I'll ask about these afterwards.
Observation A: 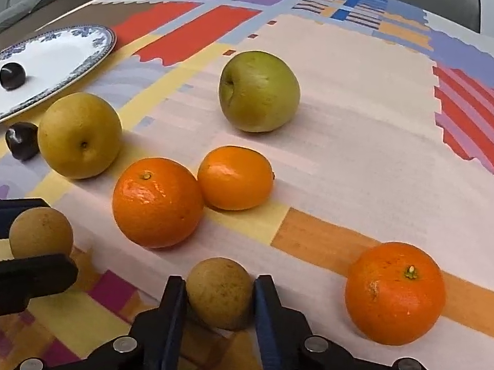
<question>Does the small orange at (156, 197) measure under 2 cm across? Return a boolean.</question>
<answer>false</answer>
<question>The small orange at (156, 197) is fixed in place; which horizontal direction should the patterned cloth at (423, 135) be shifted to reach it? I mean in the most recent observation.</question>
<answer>left</answer>
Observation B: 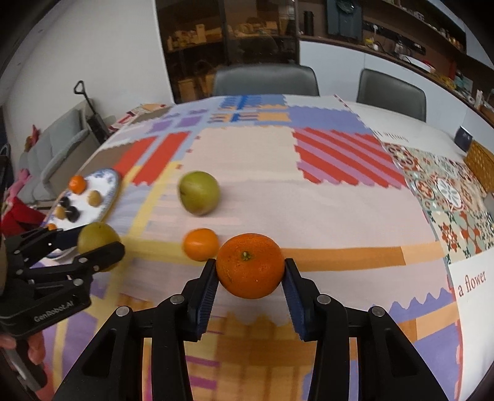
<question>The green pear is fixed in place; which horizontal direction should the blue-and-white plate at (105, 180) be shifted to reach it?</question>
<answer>right</answer>
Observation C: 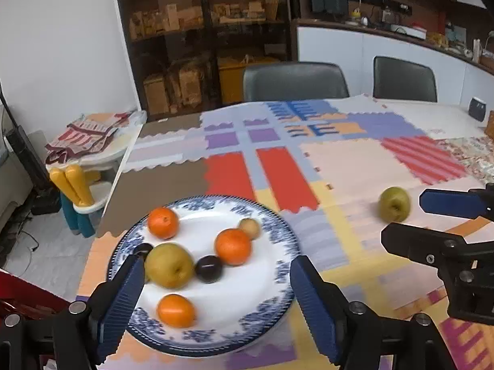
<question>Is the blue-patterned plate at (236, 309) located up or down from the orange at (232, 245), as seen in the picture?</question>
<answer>down</answer>
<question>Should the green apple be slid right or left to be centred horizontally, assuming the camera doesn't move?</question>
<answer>left</answer>
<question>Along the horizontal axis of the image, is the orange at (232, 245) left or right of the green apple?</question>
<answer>left</answer>
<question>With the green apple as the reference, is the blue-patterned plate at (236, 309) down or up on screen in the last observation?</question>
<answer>down</answer>
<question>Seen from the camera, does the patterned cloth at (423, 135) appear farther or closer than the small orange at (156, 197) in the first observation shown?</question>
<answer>farther</answer>
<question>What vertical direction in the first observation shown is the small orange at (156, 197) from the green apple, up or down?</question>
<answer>down</answer>
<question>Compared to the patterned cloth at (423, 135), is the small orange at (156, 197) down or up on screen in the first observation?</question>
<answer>down</answer>
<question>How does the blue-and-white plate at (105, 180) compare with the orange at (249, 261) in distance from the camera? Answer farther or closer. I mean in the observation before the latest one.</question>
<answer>farther</answer>
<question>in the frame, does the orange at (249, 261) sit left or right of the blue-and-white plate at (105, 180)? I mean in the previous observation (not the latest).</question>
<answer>right</answer>
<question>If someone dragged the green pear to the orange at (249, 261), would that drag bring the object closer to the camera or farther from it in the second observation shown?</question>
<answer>closer</answer>
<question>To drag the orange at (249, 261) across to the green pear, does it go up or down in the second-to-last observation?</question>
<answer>up</answer>
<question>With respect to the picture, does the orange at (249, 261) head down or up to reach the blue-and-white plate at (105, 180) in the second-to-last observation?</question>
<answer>up</answer>
